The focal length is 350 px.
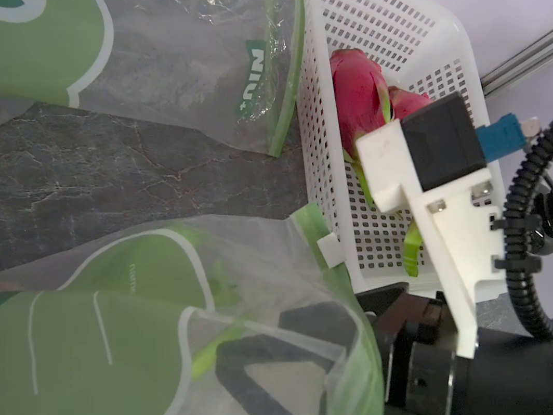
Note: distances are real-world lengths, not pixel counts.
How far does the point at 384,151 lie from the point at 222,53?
0.226 metres

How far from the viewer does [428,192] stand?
122 millimetres

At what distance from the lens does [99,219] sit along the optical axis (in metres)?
0.301

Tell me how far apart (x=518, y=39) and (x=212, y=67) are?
61.9 cm

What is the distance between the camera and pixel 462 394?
10.6 cm

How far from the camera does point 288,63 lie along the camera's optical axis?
0.345 metres

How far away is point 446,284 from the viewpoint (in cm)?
11.8

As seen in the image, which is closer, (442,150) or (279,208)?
(442,150)

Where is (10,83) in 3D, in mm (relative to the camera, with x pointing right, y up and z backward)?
(-143, 62, -222)

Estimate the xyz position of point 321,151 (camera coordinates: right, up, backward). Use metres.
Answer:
(0.046, 0.050, -0.339)

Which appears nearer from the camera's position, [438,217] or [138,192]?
[438,217]

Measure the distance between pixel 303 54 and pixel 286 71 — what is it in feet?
0.075

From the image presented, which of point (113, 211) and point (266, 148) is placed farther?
point (266, 148)

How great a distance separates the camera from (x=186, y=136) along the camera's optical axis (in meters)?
0.354

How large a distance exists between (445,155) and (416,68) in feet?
1.454

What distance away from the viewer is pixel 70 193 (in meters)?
0.298

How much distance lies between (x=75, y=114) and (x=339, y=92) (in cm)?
22.7

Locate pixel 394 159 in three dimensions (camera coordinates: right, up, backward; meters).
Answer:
(0.044, 0.016, -0.126)

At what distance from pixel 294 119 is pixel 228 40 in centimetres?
12.2

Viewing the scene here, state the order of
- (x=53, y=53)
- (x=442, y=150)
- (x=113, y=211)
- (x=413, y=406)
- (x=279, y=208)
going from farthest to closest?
1. (x=279, y=208)
2. (x=113, y=211)
3. (x=53, y=53)
4. (x=442, y=150)
5. (x=413, y=406)

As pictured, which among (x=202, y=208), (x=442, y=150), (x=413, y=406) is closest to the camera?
(x=413, y=406)

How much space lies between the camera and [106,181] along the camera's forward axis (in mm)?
312

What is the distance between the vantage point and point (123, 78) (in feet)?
0.856
